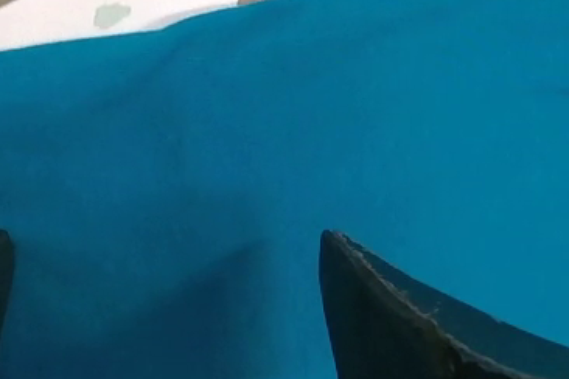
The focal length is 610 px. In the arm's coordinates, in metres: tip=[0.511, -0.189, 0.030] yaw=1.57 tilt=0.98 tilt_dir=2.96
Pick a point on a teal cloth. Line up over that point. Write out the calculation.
Teal cloth: pixel (478, 118)
Spot straight below the gripper: (151, 240)
Error right in the picture ≈ 0.107 m
Error up in the picture ≈ 0.038 m
Picture right, in the arm's axes = (cos(yaw), sin(yaw)) = (cos(1.57), sin(1.57)) = (0.001, 1.000)
Picture up, in the arm's axes = (-sin(yaw), cos(yaw)) = (-1.000, 0.001)
Move = error right * picture right + error up * picture up = 0.107 * (0.001, 1.000) + 0.038 * (-1.000, 0.001) = (-0.038, 0.107) m
Target = tip + move = (0.511, -0.189) + (-0.038, 0.107) = (0.473, -0.082) m
Length of the move = sqrt((-0.038)^2 + 0.107^2) = 0.114 m
Lined up before moving (within 0.02 m)? 0.114 >= 0.02, so no
